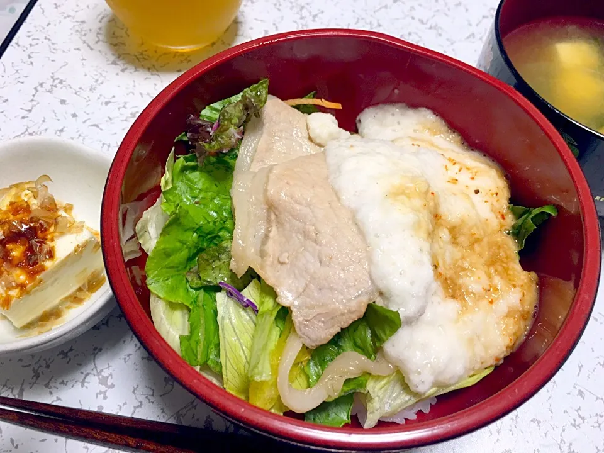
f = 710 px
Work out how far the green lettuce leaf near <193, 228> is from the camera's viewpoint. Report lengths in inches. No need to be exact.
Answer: 10
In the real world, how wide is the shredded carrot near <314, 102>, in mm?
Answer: 2
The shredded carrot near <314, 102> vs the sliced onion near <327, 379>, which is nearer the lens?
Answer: sliced onion
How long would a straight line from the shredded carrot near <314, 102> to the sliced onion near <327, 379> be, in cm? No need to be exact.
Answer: 12
